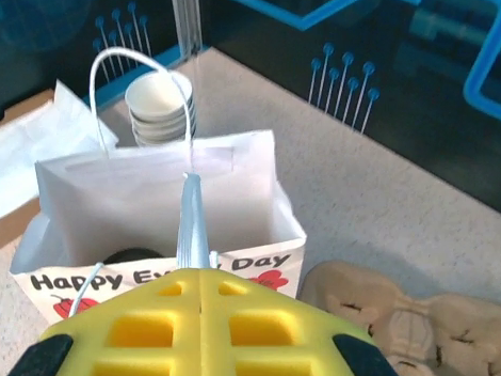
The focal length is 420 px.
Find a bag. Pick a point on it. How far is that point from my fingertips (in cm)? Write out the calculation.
Where the fingertips would meet: at (200, 288), depth: about 9.3 cm
Bag: at (111, 201), depth: about 41.2 cm
Ahead = object depth - fingertip depth = 41.2 - 9.3 = 31.9 cm
Right of the fingertips: about -8.3 cm
Down from the fingertips: about 3.2 cm
Distance = sqrt(ahead^2 + right^2 + down^2) = sqrt(31.9^2 + (-8.3)^2 + 3.2^2) = 33.1 cm
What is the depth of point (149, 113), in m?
0.523
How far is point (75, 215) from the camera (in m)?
0.404
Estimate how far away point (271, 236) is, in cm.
44.4
